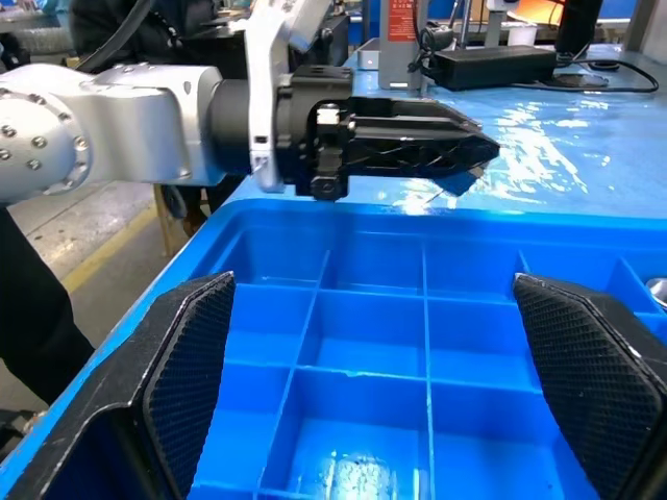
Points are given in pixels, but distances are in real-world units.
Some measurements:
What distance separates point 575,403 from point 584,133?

approximately 531 mm

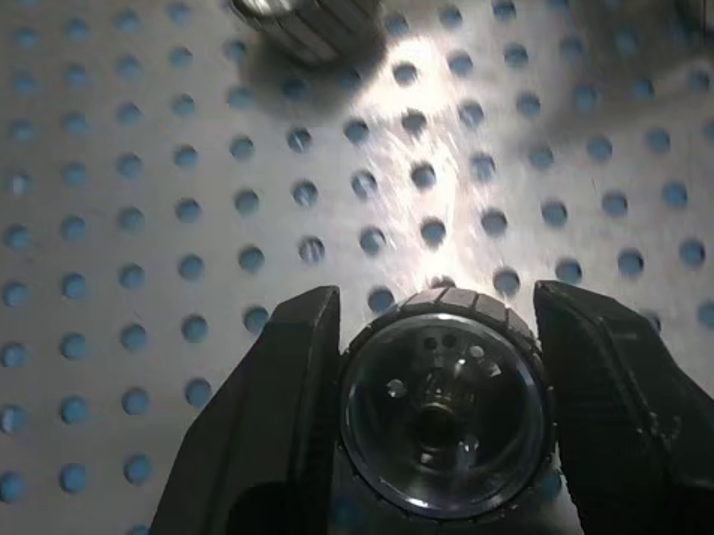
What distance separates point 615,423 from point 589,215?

approximately 78 mm

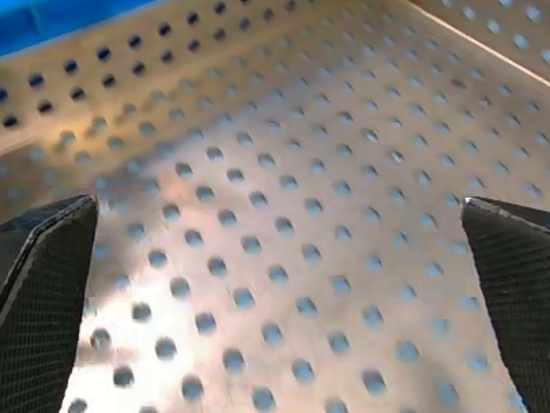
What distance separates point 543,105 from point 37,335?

approximately 246 mm

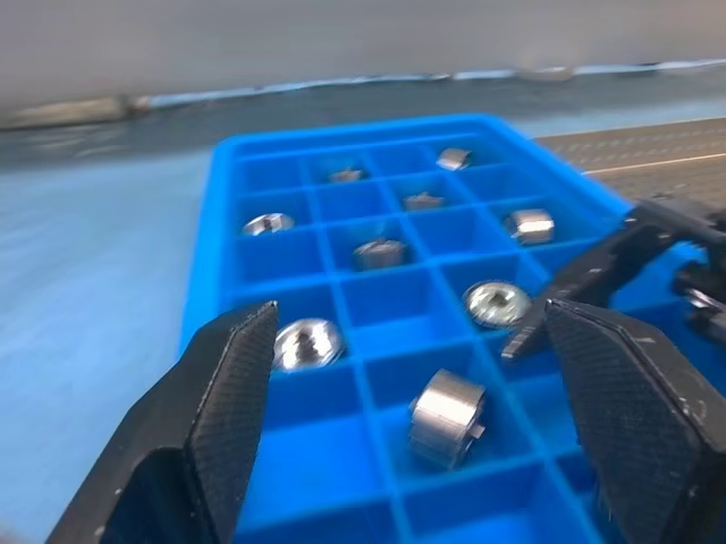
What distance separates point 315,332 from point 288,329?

approximately 14 mm

